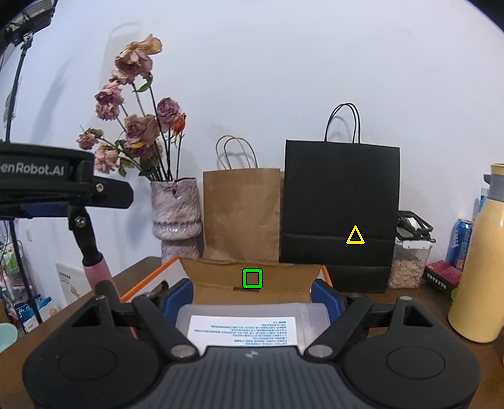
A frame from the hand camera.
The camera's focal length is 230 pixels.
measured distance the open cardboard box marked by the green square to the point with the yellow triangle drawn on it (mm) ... 237
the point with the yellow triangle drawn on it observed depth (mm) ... 455
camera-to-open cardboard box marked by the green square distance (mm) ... 492
